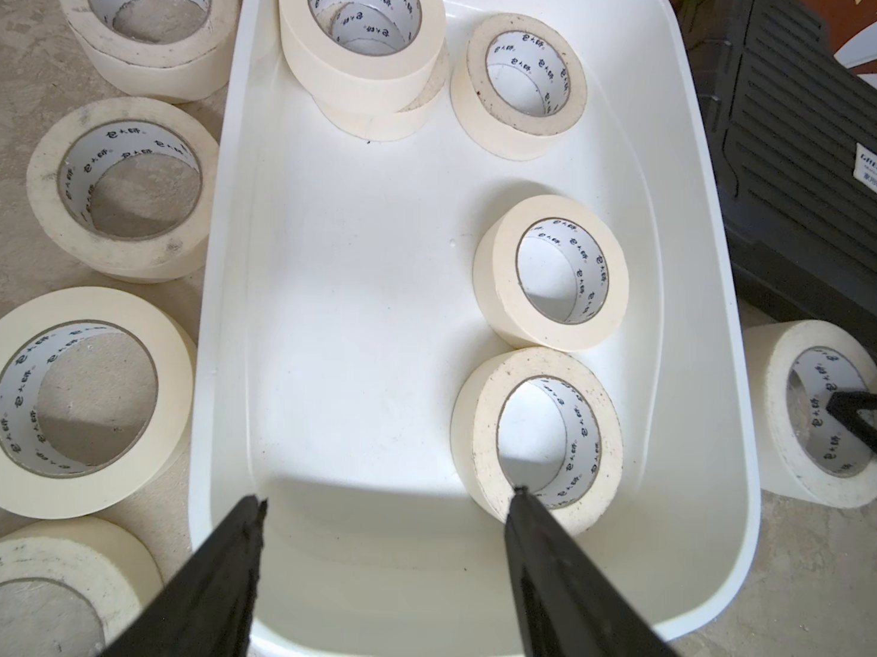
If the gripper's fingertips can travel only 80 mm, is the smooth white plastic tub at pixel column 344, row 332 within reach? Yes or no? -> No.
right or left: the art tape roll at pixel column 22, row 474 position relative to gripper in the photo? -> Left.
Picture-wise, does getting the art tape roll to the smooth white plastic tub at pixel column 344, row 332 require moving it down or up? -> Up.
